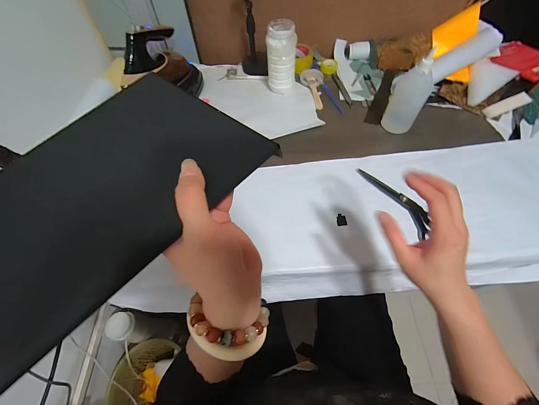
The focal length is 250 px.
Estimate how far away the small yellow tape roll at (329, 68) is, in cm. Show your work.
Edge pixels: (319, 66), (337, 66)
True span ~ 5.7 cm
Apparent span = 337 - 319 = 18 px
Distance from the camera = focal length * true span / apparent span = 250 * 5.7 / 18 = 79.2 cm
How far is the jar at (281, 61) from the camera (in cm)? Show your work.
Edge pixels: (281, 18), (281, 94)
True span ~ 20.9 cm
Apparent span = 94 - 18 = 76 px
Distance from the camera = focal length * true span / apparent span = 250 * 20.9 / 76 = 68.8 cm
